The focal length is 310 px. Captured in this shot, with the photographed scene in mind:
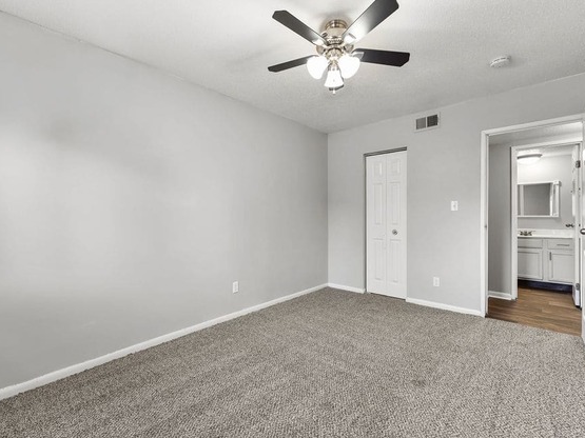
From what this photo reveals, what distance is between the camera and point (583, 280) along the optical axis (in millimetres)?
2766

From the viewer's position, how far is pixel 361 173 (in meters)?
4.57

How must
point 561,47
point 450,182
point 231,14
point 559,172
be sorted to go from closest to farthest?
point 231,14
point 561,47
point 450,182
point 559,172

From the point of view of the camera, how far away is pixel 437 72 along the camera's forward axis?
288 centimetres

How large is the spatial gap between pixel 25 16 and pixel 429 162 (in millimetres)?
4052

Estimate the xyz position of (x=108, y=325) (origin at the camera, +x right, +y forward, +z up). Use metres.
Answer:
(-1.49, 2.44, -0.86)

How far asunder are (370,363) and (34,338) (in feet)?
7.93

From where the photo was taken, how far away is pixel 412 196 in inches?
162

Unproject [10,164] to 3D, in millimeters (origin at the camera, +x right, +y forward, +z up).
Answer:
(-1848, 1946, 355)

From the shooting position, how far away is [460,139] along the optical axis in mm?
3701

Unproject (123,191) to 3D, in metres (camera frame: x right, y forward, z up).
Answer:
(-1.41, 2.53, 0.23)

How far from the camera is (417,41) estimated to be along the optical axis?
2.36m

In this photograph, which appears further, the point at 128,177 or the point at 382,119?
the point at 382,119

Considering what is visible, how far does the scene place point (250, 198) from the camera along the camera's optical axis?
3.66m

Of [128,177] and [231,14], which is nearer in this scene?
[231,14]

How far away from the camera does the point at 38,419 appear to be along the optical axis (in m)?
1.72

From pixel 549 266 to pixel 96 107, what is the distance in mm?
6319

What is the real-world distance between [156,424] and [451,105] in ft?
13.7

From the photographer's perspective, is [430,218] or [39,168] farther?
[430,218]

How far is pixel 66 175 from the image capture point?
2194mm

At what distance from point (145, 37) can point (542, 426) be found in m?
3.52

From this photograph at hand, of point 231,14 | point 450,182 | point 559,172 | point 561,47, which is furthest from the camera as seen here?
point 559,172

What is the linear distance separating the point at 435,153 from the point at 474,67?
1206 mm
